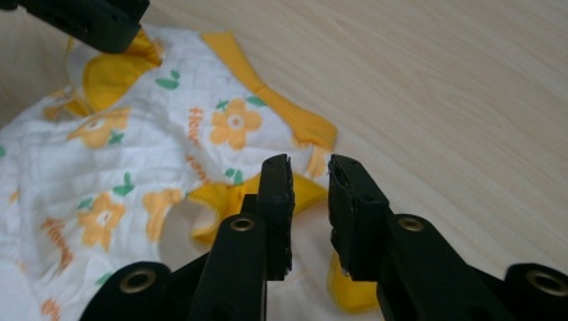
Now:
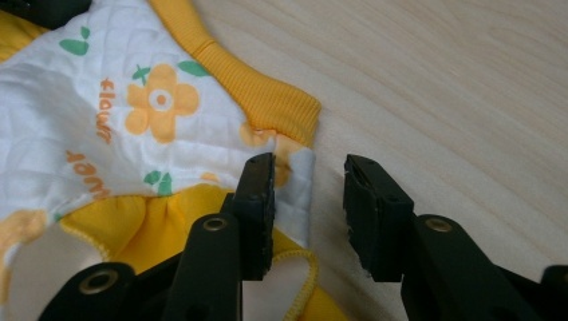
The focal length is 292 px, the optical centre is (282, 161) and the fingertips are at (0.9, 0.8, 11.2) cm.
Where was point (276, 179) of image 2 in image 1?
[294, 179]
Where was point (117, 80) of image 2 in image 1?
[205, 109]
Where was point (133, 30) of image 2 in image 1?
[214, 76]
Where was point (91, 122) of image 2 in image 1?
[187, 136]
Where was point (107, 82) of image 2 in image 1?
[197, 109]
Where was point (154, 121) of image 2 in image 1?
[231, 135]
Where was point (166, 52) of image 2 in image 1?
[238, 91]
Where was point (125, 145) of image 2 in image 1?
[209, 151]
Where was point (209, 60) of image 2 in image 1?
[265, 96]
